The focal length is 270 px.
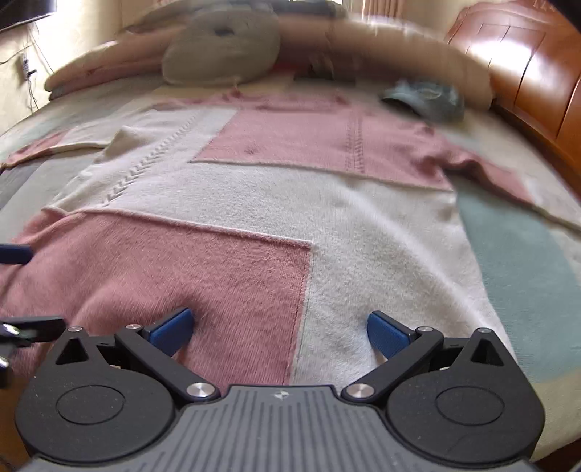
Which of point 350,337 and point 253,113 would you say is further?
point 253,113

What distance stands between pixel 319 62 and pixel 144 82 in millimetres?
532

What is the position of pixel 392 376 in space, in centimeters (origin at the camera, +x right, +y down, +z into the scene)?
(2.9, 3.3, 6.0)

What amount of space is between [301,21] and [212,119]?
540 mm

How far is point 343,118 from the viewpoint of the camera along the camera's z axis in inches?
13.76

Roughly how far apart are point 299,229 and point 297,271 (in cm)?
3.8

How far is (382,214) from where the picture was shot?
0.689 ft

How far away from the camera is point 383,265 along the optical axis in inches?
6.88

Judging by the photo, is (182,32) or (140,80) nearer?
(182,32)

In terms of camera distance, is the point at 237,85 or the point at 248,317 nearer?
the point at 248,317

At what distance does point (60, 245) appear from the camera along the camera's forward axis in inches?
7.29

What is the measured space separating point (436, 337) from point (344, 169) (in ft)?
0.675

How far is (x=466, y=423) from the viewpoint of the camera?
3.7 cm

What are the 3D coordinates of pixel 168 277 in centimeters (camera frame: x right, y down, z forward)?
(-7.4, 1.8, 16.7)

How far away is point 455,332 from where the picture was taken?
0.450 ft

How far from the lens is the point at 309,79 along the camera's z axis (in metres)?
0.554

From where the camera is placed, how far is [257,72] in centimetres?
55.2
